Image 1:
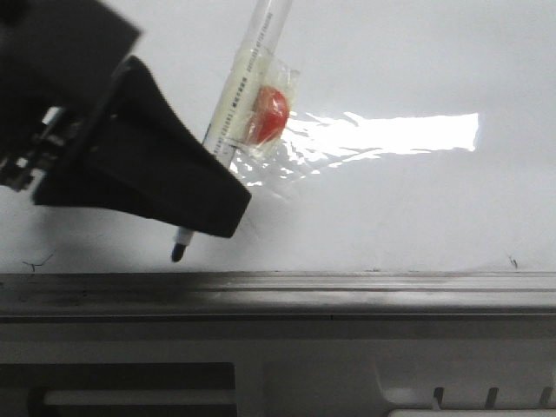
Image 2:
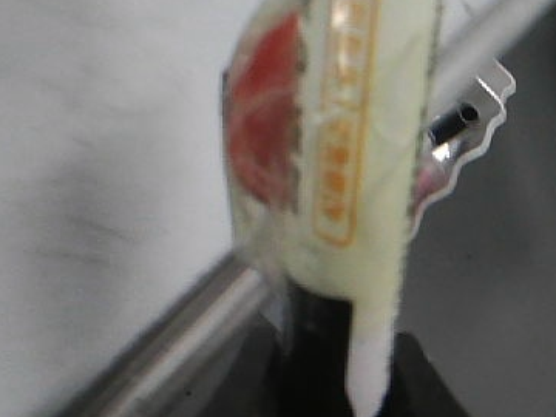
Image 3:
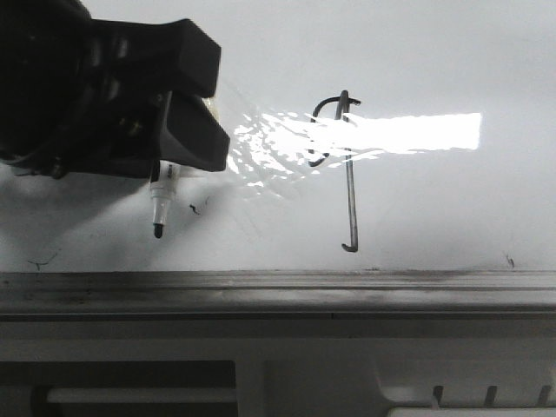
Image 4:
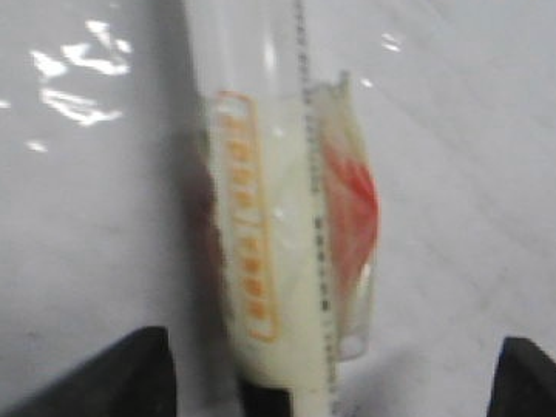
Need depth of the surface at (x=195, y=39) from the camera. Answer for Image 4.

~95 millimetres.

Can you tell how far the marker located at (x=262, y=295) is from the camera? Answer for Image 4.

~101 millimetres.

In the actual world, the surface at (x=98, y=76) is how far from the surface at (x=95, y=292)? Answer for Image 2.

~45 millimetres.

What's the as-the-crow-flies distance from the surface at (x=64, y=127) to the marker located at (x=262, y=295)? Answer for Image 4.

~36 millimetres.

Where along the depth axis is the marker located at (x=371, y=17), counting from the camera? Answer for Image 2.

~76 millimetres.

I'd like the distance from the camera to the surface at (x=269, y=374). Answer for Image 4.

~104 millimetres.

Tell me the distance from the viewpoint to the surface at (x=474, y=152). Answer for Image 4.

~138 millimetres.

